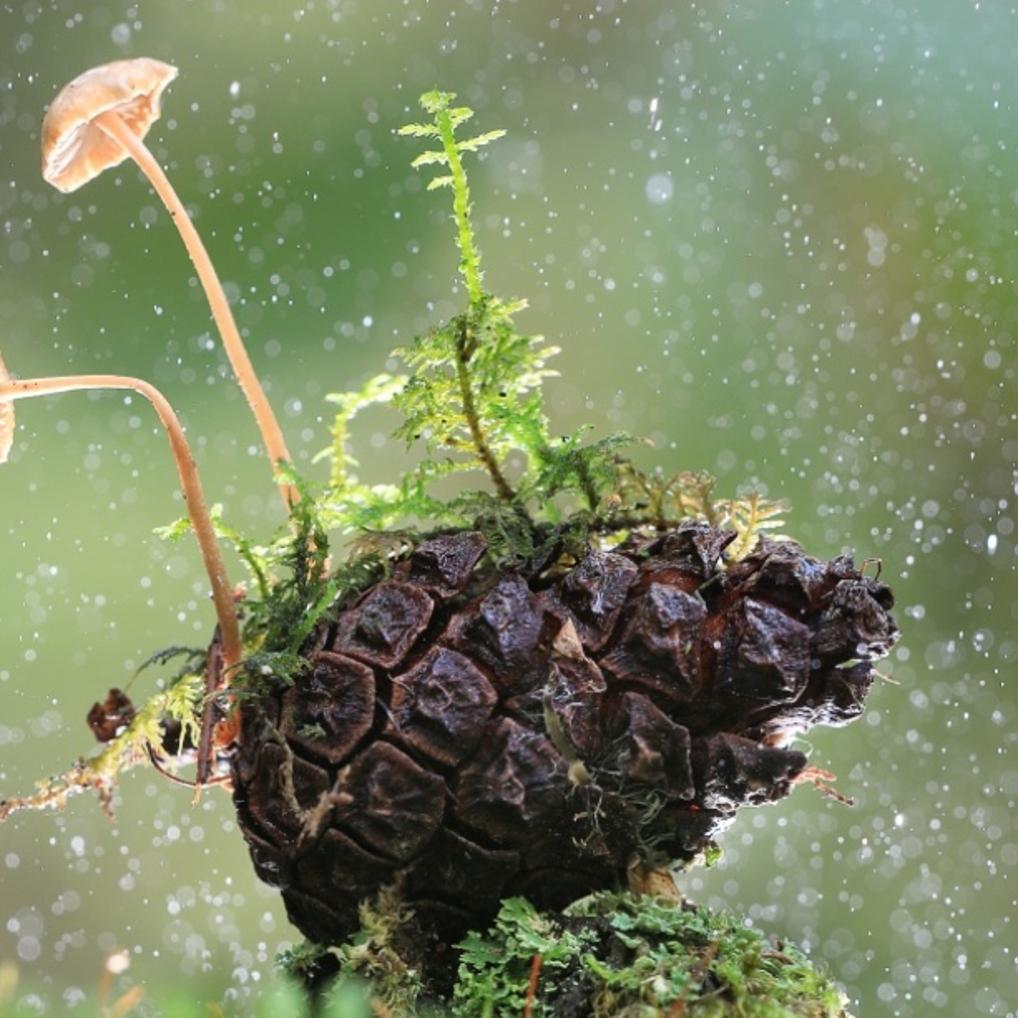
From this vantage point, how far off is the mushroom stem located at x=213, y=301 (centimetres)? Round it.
I'd estimate 13 centimetres.

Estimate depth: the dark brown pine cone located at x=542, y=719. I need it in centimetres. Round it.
Looks like 11 centimetres.

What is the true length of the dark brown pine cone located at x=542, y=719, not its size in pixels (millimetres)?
It's about 42 millimetres long.

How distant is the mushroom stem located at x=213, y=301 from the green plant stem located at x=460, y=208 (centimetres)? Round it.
It's about 2 centimetres.

